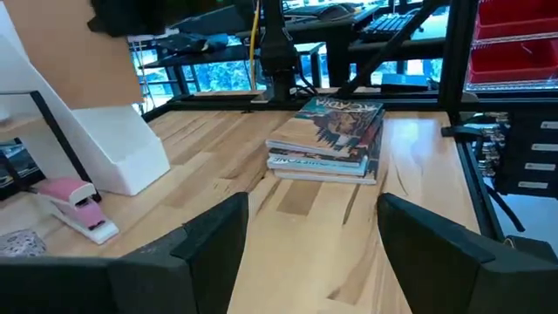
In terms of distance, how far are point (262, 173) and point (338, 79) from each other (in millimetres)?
660

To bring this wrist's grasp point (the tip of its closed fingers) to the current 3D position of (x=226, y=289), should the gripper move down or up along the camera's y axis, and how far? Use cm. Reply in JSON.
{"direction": "down", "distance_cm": 2.2}

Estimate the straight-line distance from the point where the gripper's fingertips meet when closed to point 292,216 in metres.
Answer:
0.251

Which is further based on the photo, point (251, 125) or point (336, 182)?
point (251, 125)

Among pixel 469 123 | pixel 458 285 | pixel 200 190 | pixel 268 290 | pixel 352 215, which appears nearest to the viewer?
pixel 458 285

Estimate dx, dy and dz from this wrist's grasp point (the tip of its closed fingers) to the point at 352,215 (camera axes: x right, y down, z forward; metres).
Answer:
(0.076, 0.048, 0.232)

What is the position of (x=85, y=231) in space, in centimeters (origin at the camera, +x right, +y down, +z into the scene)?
(-25.3, 9.3, 36.2)

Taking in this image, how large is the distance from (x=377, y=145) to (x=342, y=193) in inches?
5.18

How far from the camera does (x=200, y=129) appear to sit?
2.168ft

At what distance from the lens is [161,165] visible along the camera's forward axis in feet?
1.583

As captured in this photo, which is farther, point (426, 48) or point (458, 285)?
point (426, 48)

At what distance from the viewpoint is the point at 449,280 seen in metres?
0.066

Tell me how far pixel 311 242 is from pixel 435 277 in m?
0.250

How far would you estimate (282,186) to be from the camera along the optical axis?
0.416 m

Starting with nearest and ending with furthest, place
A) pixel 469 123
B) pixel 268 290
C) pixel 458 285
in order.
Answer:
pixel 458 285, pixel 268 290, pixel 469 123

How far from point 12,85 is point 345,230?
464mm

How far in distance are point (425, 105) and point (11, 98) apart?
2.228ft

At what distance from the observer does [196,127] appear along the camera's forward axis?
67.0 centimetres

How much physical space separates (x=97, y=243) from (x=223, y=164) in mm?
218

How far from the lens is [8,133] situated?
336 millimetres

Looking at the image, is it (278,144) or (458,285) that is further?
(278,144)

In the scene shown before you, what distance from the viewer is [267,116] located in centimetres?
67.1

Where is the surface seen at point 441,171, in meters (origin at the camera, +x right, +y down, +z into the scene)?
(0.225, 0.016, 0.394)

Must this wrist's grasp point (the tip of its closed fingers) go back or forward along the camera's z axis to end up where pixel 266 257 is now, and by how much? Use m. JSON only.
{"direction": "forward", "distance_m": 0.194}

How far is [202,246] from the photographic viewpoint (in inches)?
2.69

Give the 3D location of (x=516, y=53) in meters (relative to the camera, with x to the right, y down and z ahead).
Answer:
(1.765, -0.798, 2.097)

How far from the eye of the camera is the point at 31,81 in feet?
1.165
